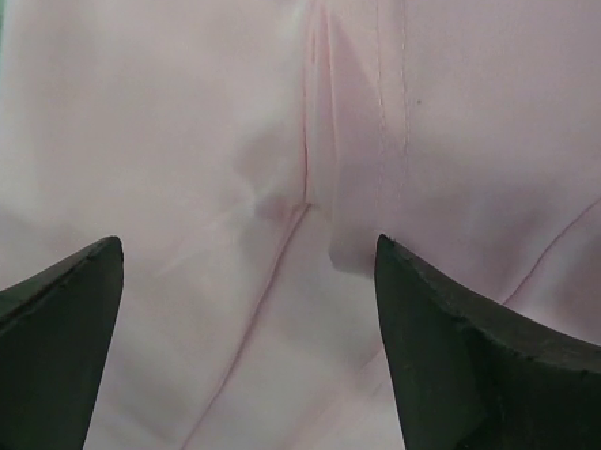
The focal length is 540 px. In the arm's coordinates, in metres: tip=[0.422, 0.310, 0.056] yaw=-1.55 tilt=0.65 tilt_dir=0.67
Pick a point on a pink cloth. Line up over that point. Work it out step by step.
Pink cloth: pixel (273, 63)
Spot straight below the gripper: (297, 201)
Gap right in the image ≈ -0.009 m
Gap up in the image ≈ 0.046 m
Image right, in the arm's axes = (cos(yaw), sin(yaw)) = (cos(-1.55), sin(-1.55)) = (0.021, -1.000)
Image up, in the arm's axes = (-sin(yaw), cos(yaw)) = (1.000, 0.021)
Move = gap right · image right + gap up · image up = -0.009 · (0.021, -1.000) + 0.046 · (1.000, 0.021) = (0.046, 0.010) m
Target = tip + move = (0.422, 0.310) + (0.046, 0.010) = (0.468, 0.320) m
Length of the move = √(0.046² + 0.010²) = 0.047 m
Lined up before moving (within 0.02 m)? 0.047 ≥ 0.02, so no
